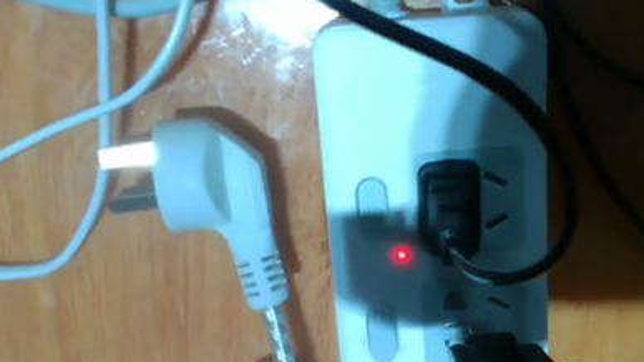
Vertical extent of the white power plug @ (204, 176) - 35 millimeters.
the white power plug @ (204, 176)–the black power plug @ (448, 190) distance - 75 millimeters.
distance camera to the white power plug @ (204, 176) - 231 millimeters.
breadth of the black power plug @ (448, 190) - 18 millimeters.
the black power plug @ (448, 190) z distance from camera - 224 millimeters.
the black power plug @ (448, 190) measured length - 32 millimeters.
